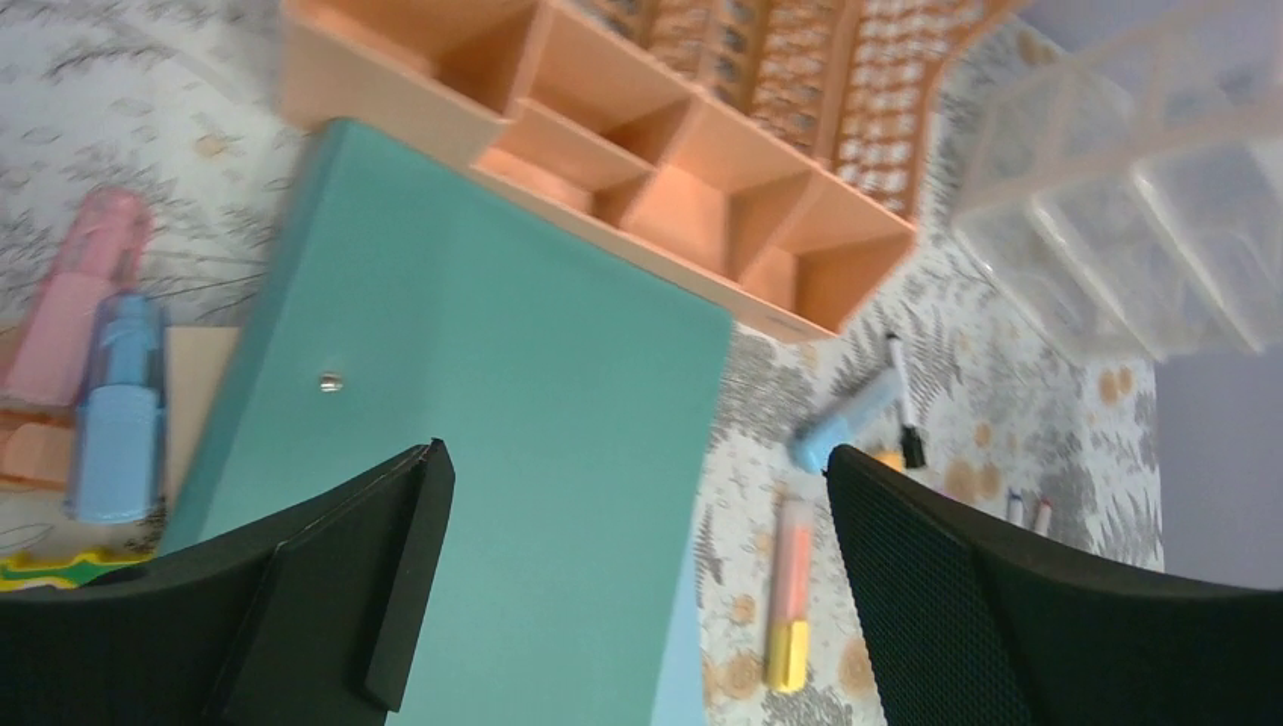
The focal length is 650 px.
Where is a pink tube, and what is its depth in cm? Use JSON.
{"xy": [76, 295], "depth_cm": 23.8}
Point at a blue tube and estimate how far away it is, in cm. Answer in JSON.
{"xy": [121, 409], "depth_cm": 23.5}
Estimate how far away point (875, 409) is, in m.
0.46
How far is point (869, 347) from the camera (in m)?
0.48
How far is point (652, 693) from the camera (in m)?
0.36
